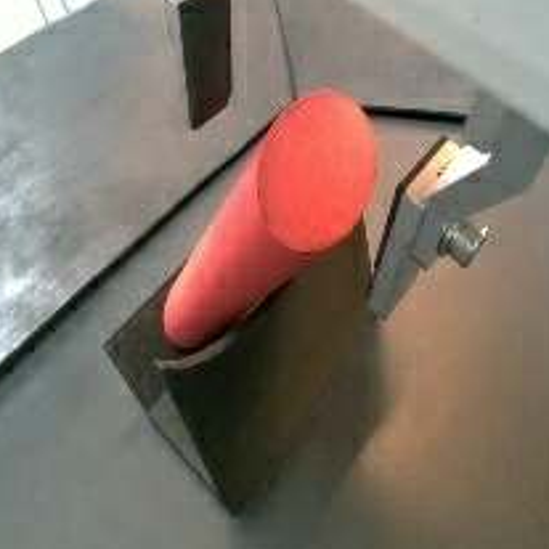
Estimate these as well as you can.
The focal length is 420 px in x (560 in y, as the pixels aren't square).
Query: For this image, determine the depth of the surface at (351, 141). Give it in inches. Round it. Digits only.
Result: 5
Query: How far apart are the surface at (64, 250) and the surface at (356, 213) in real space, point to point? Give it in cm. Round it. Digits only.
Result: 30
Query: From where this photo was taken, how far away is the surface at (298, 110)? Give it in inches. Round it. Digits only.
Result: 5
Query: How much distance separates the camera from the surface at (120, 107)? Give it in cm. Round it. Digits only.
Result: 41
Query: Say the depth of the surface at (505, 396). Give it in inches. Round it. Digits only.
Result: 7
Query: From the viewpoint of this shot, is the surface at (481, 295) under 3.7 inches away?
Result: No.
